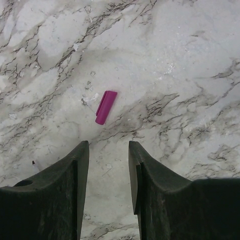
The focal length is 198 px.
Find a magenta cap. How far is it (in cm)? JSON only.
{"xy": [106, 107], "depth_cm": 22.7}
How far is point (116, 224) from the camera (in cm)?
25.5
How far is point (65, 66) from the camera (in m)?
0.235
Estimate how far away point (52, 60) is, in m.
0.236
